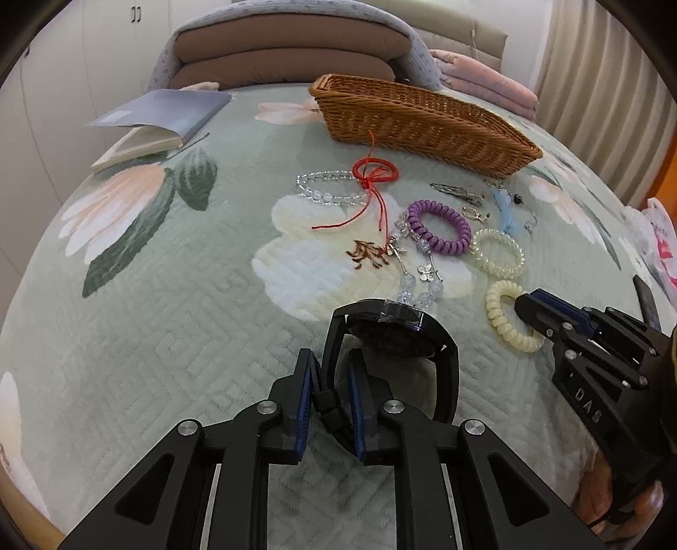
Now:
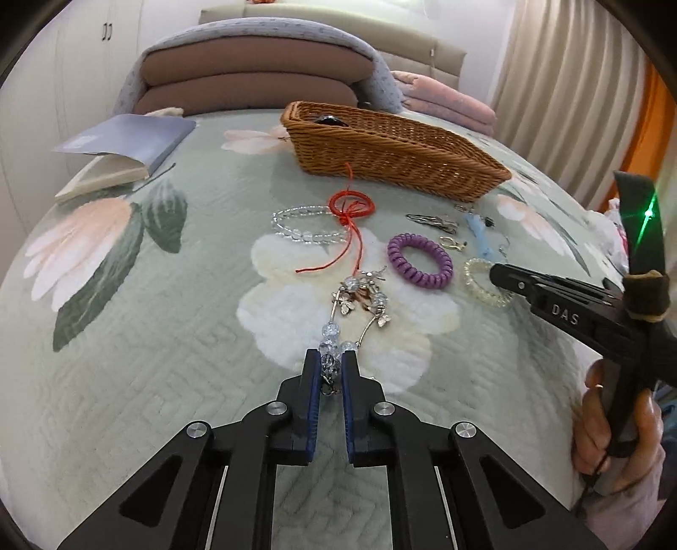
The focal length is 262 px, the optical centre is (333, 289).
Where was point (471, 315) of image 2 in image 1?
[485, 285]
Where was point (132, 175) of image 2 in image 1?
[167, 144]
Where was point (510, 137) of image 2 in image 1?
[552, 125]
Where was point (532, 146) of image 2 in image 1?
[574, 135]
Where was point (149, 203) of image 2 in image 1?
[181, 168]
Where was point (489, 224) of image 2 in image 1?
[517, 201]
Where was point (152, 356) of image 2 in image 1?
[170, 299]
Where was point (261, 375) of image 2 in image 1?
[266, 320]
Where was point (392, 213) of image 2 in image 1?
[416, 181]
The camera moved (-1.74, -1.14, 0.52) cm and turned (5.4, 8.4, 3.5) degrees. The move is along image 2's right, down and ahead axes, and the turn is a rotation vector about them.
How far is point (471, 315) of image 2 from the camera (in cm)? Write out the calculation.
Same point in image 1: (485, 285)
Lens distortion: too large to triangulate
Depth ≈ 17.0 cm
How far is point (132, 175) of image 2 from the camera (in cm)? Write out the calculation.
Same point in image 1: (167, 144)
Lens distortion: too large to triangulate
Depth ≈ 22.6 cm
